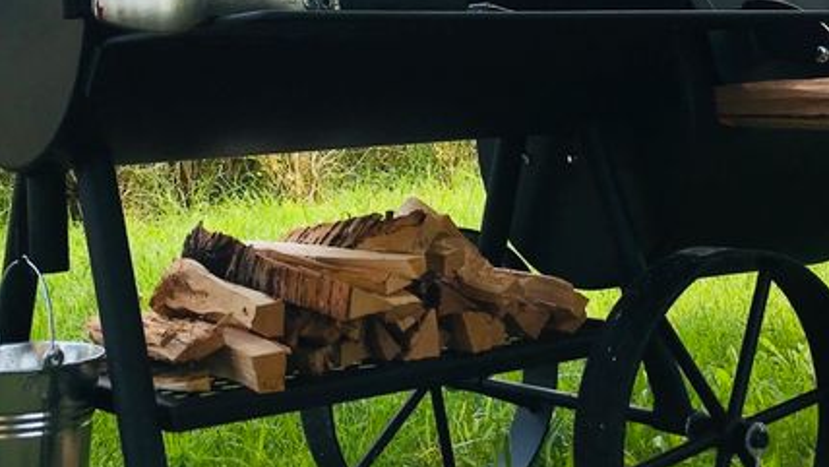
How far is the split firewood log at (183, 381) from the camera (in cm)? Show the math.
Opposite edges: (152, 381), (214, 381)
Actual size ≈ 9.4 cm
Size in the image = 214 − 152 = 62 px
Focal length ≈ 1500 px
Distance from the camera = focal length × actual size ÷ size in the image = 1500 × 9.4 ÷ 62 = 227.4 cm
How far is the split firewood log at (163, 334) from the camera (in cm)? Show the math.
Opposite edges: (89, 322), (220, 349)
Actual size ≈ 20.6 cm
Size in the image = √((220 − 89)² + (349 − 322)²) = 134 px
Distance from the camera = focal length × actual size ÷ size in the image = 1500 × 20.6 ÷ 134 = 230.6 cm
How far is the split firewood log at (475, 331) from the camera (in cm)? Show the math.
Opposite edges: (442, 333), (508, 333)
Actual size ≈ 11.1 cm
Size in the image = 508 − 442 = 66 px
Distance from the camera = focal length × actual size ÷ size in the image = 1500 × 11.1 ÷ 66 = 252.3 cm
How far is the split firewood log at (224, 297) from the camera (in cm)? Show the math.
Opposite edges: (153, 290), (284, 319)
Actual size ≈ 21.6 cm
Size in the image = √((284 − 153)² + (319 − 290)²) = 134 px
Distance from the camera = focal length × actual size ÷ size in the image = 1500 × 21.6 ÷ 134 = 241.8 cm
